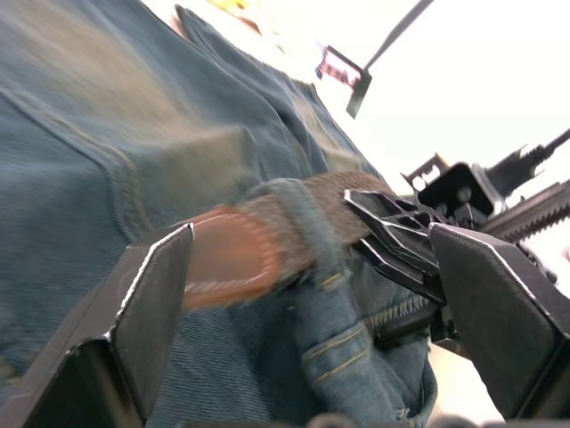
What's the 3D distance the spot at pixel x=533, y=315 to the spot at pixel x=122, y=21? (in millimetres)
317
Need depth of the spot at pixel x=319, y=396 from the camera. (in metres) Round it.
0.14
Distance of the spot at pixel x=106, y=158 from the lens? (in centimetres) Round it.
16
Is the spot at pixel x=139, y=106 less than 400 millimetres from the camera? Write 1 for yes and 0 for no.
1
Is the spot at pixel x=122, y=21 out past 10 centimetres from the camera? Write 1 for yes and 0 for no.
1
